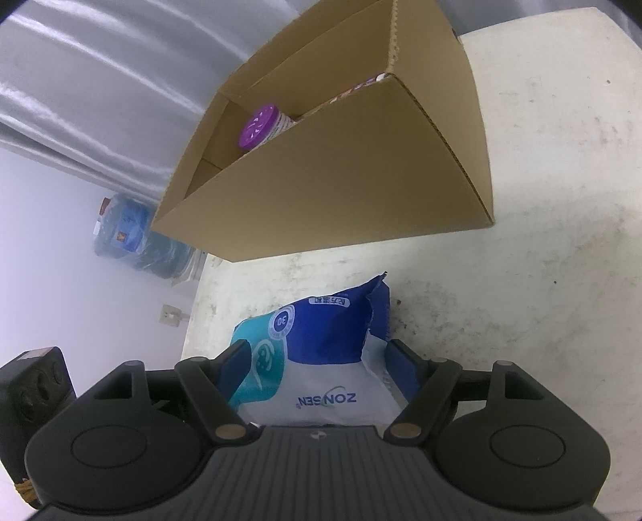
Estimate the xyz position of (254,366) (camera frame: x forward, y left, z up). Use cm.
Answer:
(12.2, 2.9, -4.4)

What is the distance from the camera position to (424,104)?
0.287 ft

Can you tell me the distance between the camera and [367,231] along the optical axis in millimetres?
186

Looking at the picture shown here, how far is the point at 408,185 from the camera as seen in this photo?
0.427 ft

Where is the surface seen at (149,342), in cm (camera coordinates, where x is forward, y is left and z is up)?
(102.2, 69.6, -31.3)

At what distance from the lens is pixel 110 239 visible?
837mm

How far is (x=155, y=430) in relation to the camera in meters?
0.05

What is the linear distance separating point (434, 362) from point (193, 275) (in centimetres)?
109.6

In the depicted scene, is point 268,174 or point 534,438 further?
point 268,174

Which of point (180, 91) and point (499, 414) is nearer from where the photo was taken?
point (499, 414)

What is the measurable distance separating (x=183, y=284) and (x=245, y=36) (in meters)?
0.95

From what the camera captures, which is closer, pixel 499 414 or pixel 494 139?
pixel 499 414

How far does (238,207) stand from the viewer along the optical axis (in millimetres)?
191

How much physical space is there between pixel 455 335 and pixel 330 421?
8.0cm

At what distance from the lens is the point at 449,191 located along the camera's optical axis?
0.410 ft

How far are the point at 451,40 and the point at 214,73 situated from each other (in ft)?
1.63

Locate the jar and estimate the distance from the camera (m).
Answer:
[259,126], 0.312 m

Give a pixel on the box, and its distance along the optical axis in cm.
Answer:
(341,180), 14.0 cm

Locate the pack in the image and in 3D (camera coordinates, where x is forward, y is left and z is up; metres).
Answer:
(321, 345), at (0.110, -0.001, -0.030)

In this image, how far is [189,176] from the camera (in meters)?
0.30

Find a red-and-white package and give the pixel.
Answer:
(360,85)
